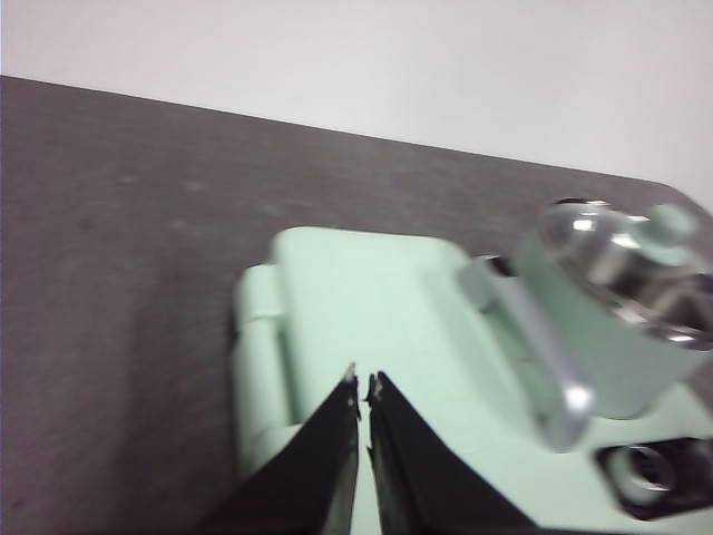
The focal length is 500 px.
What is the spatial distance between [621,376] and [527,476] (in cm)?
12.7

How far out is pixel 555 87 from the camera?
2.678ft

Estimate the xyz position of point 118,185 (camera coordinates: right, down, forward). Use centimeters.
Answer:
(-24.1, -8.1, 49.8)

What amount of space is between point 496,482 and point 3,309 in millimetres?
341

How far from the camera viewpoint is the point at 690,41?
2.717ft

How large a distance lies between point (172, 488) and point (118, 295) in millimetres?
164

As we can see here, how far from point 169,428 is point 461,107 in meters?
0.65

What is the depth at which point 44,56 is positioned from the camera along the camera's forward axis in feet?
1.93

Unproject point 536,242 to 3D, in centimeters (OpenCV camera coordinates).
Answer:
(12.7, -1.9, 37.6)

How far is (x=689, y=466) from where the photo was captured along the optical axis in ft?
1.16

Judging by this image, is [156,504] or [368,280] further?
[368,280]

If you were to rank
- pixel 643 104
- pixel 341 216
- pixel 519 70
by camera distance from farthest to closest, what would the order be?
pixel 643 104
pixel 519 70
pixel 341 216

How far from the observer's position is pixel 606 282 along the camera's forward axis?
40.4cm

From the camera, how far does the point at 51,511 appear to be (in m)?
0.27

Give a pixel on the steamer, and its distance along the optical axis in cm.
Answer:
(624, 323), 32.6 cm

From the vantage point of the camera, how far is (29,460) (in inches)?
11.20

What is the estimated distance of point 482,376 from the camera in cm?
31.6

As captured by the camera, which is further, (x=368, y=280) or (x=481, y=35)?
(x=481, y=35)
